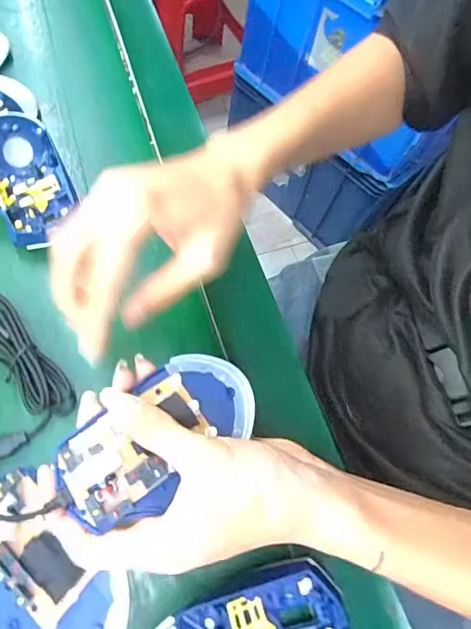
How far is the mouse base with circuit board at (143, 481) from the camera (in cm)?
24.7
